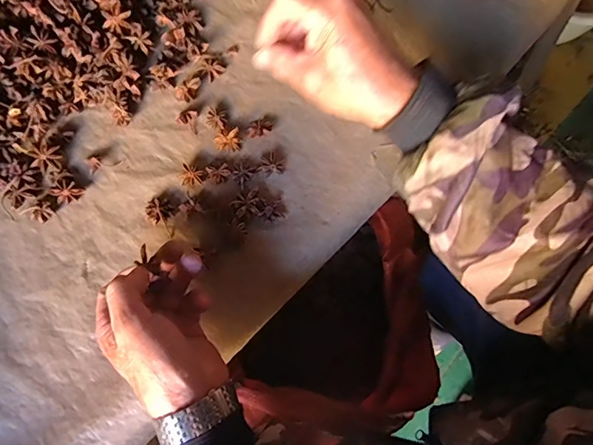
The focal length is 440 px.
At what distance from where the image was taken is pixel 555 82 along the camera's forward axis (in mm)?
1203

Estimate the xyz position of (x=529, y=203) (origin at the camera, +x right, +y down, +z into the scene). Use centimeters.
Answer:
(17.6, -1.3, 35.4)

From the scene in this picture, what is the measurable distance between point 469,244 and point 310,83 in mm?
175

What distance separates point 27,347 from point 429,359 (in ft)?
1.462

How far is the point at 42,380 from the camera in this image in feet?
1.125

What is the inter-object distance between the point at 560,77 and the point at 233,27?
1043 mm

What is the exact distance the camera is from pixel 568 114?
1183mm

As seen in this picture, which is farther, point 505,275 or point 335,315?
point 335,315

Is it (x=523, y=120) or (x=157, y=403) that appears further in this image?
(x=523, y=120)

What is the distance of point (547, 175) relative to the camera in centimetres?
35.6

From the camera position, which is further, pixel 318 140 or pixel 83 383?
pixel 318 140

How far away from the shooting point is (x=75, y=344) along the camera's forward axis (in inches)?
14.01

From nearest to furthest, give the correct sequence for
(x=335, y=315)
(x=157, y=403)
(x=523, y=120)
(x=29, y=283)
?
(x=157, y=403) → (x=29, y=283) → (x=335, y=315) → (x=523, y=120)

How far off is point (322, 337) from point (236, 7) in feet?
1.368

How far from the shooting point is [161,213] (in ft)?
1.285

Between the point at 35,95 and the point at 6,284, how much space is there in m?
0.181

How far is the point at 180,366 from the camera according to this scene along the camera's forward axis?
26.8 centimetres

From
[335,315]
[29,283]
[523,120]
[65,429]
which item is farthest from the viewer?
[523,120]

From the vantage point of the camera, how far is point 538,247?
0.347 metres

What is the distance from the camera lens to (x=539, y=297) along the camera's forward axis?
0.395m

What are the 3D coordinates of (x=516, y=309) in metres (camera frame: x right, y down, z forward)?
(0.194, 0.079, 0.408)

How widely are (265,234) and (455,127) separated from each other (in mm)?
175

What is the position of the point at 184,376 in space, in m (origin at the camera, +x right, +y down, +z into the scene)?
(-0.071, 0.097, 0.267)
